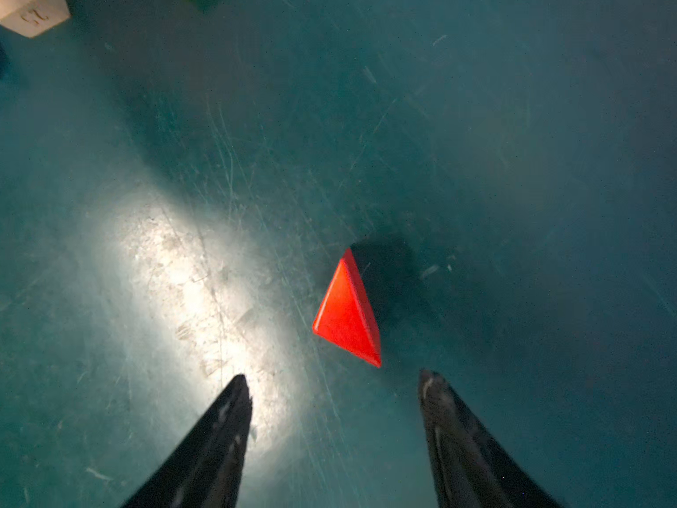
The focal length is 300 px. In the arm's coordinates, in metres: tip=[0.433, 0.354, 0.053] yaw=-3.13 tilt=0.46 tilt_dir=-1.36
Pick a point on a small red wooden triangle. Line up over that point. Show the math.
Small red wooden triangle: pixel (347, 316)
Where the gripper would land: (348, 358)
Gap right in the picture: about 0.000 m
Gap up in the picture: about 0.024 m
Picture right, in the arm's axes = (cos(yaw), sin(yaw)) = (cos(-3.13), sin(-3.13)) = (-1.000, -0.012)
Picture up, in the arm's axes = (-sin(yaw), cos(yaw)) = (0.012, -1.000)
Move = gap right * picture right + gap up * picture up = 0.000 * (-1.000, -0.012) + 0.024 * (0.012, -1.000) = (0.000, -0.024) m
Goal = tip + move = (0.433, 0.354) + (0.000, -0.024) = (0.433, 0.330) m
Distance to move = sqrt(0.000^2 + (-0.024)^2) = 0.024 m
Lined up before moving (within 0.02 m)? 0.024 >= 0.02, so no
